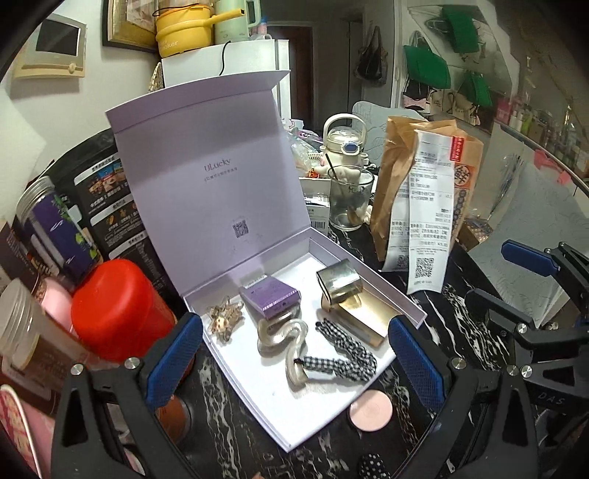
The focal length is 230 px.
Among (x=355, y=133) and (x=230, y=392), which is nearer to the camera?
(x=230, y=392)

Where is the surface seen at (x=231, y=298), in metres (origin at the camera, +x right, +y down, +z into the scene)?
(-0.092, 0.072, 0.321)

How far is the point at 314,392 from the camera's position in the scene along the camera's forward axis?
0.225 meters

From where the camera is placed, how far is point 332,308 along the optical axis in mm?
283

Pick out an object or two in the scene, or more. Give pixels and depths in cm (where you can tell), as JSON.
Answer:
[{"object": "pink round compact", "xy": [370, 409], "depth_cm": 19.0}, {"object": "lilac box", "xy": [372, 275], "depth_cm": 29.1}, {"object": "smoky cap", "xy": [339, 282], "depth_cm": 25.5}, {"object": "clear wavy clip", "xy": [284, 335]}, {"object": "glass cup", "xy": [350, 203]}, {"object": "checked bow", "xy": [346, 354], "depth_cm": 25.9}]

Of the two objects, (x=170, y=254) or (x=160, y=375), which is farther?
(x=170, y=254)

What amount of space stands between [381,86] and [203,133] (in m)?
2.119

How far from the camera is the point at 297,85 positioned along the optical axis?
2.957 metres

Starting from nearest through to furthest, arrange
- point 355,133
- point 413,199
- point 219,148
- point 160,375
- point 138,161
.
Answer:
point 160,375
point 138,161
point 219,148
point 413,199
point 355,133

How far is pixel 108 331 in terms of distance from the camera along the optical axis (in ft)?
0.430

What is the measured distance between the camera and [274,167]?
0.298 meters

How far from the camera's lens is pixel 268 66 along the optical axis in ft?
2.199

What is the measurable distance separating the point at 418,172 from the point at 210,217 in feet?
0.950

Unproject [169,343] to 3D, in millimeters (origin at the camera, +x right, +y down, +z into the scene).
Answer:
(-51, 39, 78)

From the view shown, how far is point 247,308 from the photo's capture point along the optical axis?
0.311 metres

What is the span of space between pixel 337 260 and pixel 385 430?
0.819ft

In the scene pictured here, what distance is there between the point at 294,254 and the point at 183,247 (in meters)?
0.177

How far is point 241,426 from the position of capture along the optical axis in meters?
0.195
